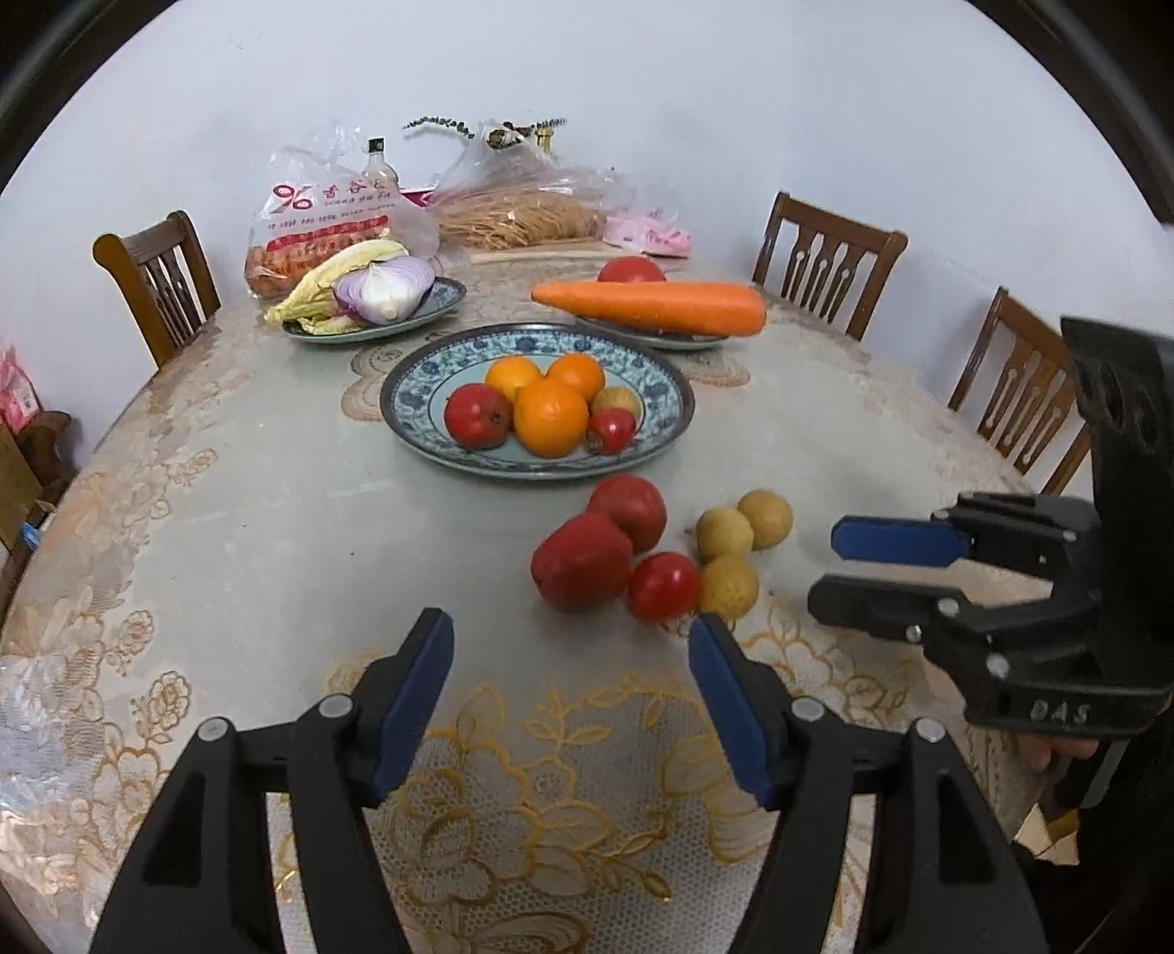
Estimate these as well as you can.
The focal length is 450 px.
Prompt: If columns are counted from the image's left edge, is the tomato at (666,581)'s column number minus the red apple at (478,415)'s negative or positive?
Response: positive

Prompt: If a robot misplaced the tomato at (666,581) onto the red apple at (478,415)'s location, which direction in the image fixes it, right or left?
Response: right

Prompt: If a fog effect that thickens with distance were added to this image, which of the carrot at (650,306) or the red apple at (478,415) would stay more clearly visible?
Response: the red apple

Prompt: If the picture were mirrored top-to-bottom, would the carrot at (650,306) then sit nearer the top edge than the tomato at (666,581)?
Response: no

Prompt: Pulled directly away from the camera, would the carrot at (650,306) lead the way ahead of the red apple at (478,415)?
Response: yes

